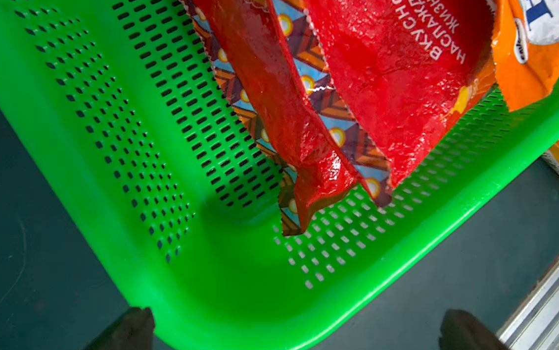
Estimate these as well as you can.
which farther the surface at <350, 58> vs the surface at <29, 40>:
the surface at <350, 58>
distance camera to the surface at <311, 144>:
0.201 m
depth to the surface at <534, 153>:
0.193 m
